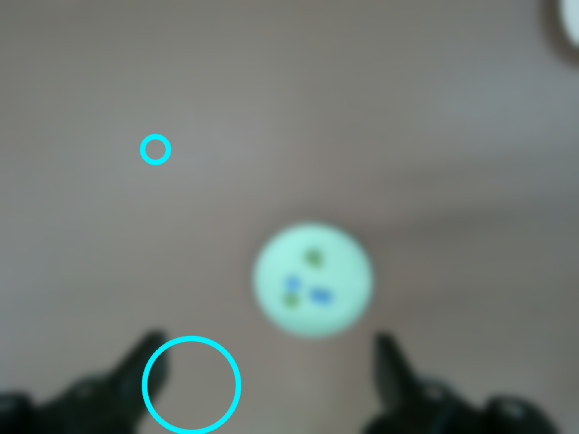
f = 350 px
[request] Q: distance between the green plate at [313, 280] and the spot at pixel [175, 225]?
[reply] roughly 10.5 inches
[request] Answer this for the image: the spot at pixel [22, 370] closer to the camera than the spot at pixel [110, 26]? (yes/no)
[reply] no
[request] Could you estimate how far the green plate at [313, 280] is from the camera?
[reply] roughly 24.5 inches
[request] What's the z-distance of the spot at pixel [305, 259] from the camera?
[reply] roughly 24.2 inches
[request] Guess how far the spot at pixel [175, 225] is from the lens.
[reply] roughly 24.6 inches
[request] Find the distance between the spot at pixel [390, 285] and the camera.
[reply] roughly 24.3 inches
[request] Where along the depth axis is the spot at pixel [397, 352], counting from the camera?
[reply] roughly 5.2 inches
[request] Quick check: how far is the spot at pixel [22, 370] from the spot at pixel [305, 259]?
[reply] roughly 24.3 inches
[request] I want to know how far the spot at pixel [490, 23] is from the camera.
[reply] roughly 21.0 inches
